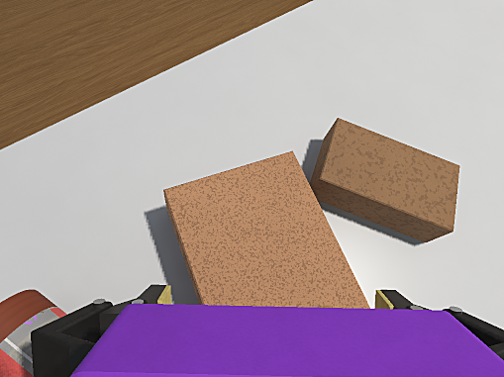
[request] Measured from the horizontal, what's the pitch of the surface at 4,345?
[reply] 10°.
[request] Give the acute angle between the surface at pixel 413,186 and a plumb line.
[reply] 90°.
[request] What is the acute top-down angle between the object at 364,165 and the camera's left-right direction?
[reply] 19°.
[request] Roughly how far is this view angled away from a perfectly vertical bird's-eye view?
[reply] 25°.
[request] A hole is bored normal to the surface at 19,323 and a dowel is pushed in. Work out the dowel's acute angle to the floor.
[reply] 57°.
